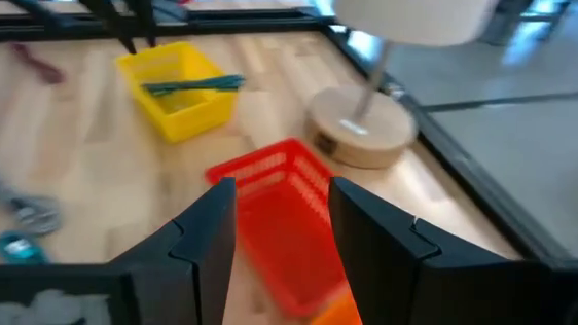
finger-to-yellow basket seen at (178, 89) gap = 38.0 cm.
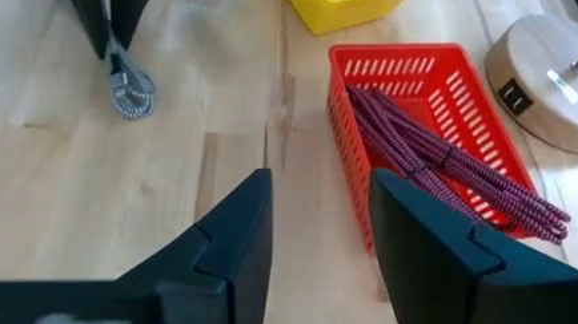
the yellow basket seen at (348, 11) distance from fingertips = 28.4 cm.
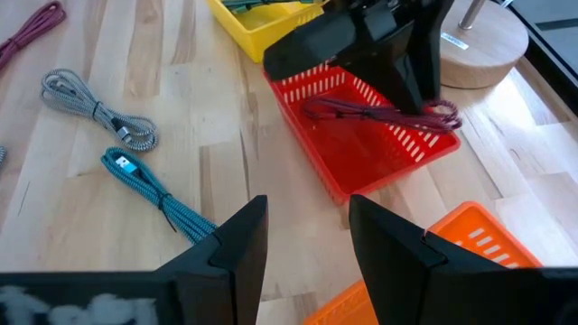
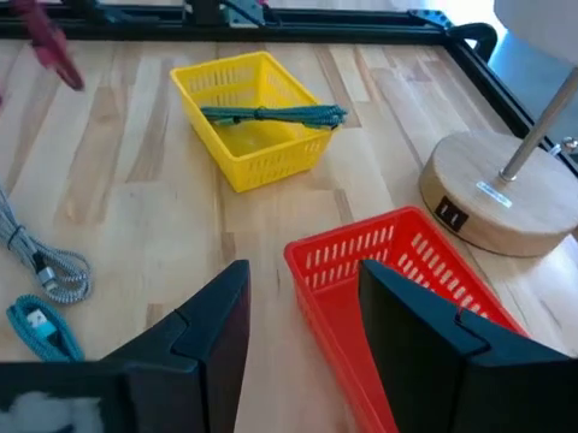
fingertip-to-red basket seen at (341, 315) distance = 19.3 cm.
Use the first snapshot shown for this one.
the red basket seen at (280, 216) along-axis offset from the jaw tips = 20.4 cm.
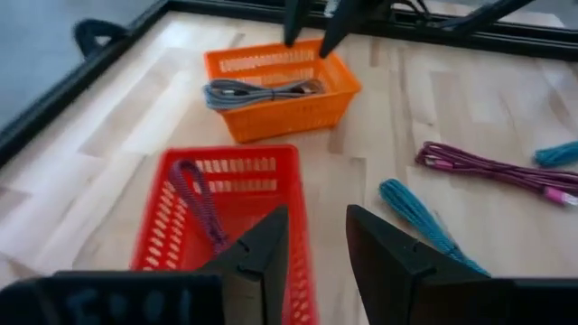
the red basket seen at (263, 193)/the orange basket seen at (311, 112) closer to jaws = The red basket.
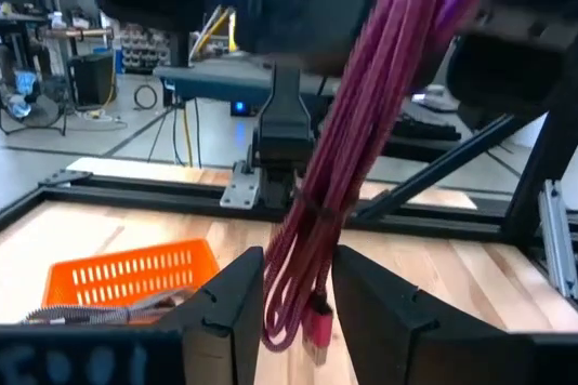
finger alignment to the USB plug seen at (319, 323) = Right 0.8 cm, then down 2.4 cm.
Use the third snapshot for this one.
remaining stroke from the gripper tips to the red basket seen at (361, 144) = 18.7 cm.
